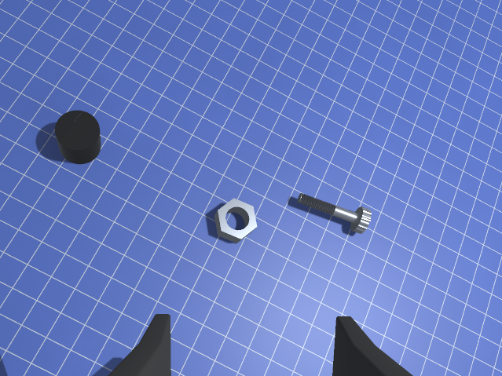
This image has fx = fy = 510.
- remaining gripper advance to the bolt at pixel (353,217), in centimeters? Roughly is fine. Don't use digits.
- thirteen centimetres
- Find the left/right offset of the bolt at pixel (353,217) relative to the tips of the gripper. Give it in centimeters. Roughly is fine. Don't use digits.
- six centimetres right
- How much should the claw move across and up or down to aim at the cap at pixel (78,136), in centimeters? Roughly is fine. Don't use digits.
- eight centimetres left, then five centimetres up
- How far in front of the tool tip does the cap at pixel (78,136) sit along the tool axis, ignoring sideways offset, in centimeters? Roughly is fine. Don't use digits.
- eleven centimetres
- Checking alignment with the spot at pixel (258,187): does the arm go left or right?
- right
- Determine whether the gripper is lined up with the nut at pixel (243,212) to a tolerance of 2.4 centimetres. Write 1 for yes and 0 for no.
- 1
